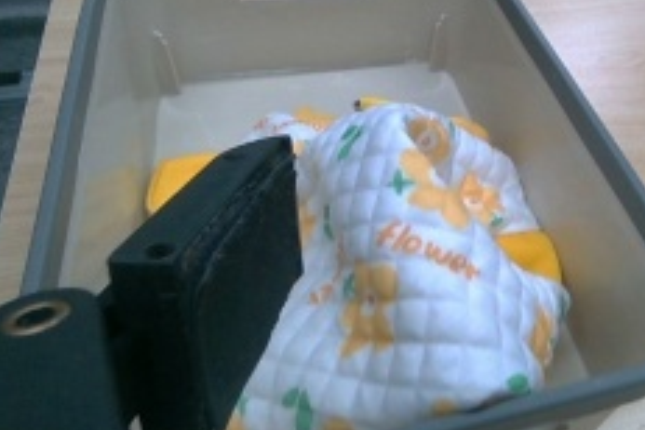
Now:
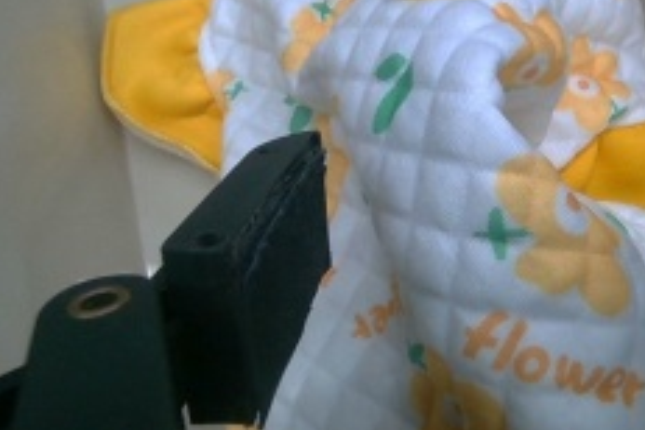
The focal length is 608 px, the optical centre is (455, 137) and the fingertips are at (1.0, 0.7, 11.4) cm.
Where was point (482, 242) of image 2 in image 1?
[390, 188]
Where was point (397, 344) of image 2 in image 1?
[336, 298]
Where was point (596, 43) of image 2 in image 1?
[482, 181]
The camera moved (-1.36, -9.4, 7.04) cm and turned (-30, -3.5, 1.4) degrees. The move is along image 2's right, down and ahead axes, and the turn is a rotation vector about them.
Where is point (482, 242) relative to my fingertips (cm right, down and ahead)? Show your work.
Same point in image 1: (390, 188)
Lens distortion: small
Without the rotation = (390, 188) rotated by (30, 3.5, -1.4) degrees = (421, -147)
Disparity in y = -147 - 242 = -389 px
Pixels from centre = -147 - 137 = -284 px
Depth = (focal length × move down - pixels from centre × move ahead) / disparity = (608 × (-9.4) - (-284) × 7.04) / (-389) = (-5715.2 - (-1999.36)) / (-389) = -3715.84 / (-389) = 9.6 cm
Right of the camera = (x - centre x) × depth / focal length = (482 - 455) × 9.6 / 608 = 0.4 cm
Down from the camera = (y - centre y) × depth / focal length = (242 - 137) × 9.6 / 608 = 1.7 cm
From the fingertips = (right, down, depth) - fingertips = (0.4, 1.7, 9.6) - (1.0, 0.7, 11.4) = (-0.6, 1.0, -1.8) cm
Between the fingers? yes
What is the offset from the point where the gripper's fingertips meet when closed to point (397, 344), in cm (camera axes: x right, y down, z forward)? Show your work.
Same point in image 1: (336, 298)
Lens distortion: small
Without the rotation = (336, 298) rotated by (30, 3.5, -1.4) degrees = (375, -25)
Disparity in y = -25 - 344 = -369 px
Pixels from centre = -25 - 137 = -162 px
Depth = (focal length × move down - pixels from centre × move ahead) / disparity = (608 × (-9.4) - (-162) × 7.04) / (-369) = (-5715.2 - (-1140.48)) / (-369) = -4574.72 / (-369) = 12.4 cm
Right of the camera = (x - centre x) × depth / focal length = (397 - 455) × 12.4 / 608 = -1.2 cm
Down from the camera = (y - centre y) × depth / focal length = (344 - 137) × 12.4 / 608 = 4.2 cm
From the fingertips = (right, down, depth) - fingertips = (-1.2, 4.2, 12.4) - (1.0, 0.7, 11.4) = (-2.2, 3.5, 1.0) cm
Between the fingers? no
